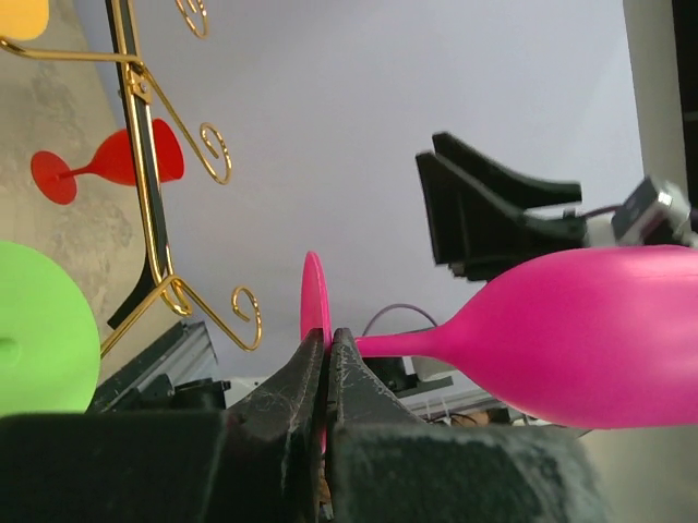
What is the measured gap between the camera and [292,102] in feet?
2.58

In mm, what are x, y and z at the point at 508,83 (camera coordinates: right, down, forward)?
(274, -324, 748)

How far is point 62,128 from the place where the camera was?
0.62m

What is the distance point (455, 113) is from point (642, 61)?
5.729 feet

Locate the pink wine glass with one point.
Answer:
(589, 338)

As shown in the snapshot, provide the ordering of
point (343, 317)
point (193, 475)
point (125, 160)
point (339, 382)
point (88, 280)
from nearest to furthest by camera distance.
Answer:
point (193, 475)
point (339, 382)
point (125, 160)
point (88, 280)
point (343, 317)

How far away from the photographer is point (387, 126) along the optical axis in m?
0.78

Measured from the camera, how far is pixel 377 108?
776mm

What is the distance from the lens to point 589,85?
739 mm

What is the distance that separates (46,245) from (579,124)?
86.0 cm

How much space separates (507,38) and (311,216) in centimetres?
47.2

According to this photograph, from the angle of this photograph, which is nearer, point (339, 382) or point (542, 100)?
point (339, 382)

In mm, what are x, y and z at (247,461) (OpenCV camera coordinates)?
(-10, 19, 40)

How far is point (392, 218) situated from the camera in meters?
0.82

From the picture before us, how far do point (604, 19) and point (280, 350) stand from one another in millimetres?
857

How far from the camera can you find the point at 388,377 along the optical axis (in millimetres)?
626

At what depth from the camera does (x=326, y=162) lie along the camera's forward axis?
2.637ft

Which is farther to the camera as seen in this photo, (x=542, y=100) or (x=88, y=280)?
(x=542, y=100)
